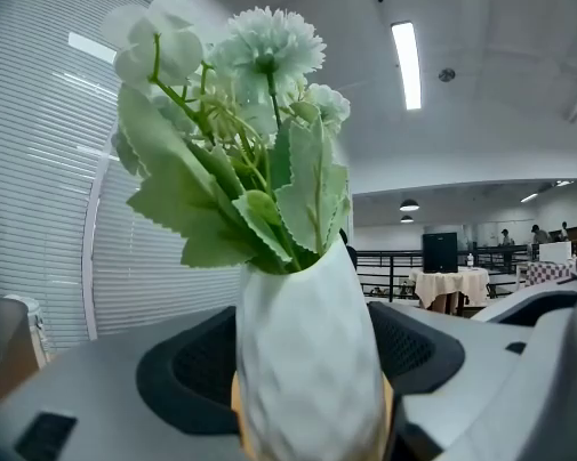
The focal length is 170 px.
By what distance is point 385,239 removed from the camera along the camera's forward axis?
542.0cm

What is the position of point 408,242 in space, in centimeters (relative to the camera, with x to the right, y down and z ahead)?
(403.5, 45.7, 505.5)

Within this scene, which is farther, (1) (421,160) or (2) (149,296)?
(1) (421,160)

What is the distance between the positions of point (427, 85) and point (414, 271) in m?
2.874

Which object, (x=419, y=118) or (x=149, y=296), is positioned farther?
(x=419, y=118)

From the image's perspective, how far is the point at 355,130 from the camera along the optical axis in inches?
121.93

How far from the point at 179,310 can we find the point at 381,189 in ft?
10.955

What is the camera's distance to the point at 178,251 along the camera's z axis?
2.459 ft

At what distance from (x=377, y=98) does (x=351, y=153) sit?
121.2 cm

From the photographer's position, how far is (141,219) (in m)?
0.612

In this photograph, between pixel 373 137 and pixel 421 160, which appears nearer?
pixel 421 160

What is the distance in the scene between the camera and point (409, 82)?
1263 mm

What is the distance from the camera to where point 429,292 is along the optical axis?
5.120 feet

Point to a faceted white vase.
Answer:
(305, 380)

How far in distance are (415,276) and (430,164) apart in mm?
2108

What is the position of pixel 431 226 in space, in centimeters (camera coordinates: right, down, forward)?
(487.5, -7.3, 480.6)

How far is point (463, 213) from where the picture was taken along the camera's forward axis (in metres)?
3.978

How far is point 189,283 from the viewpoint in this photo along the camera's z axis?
78.4cm
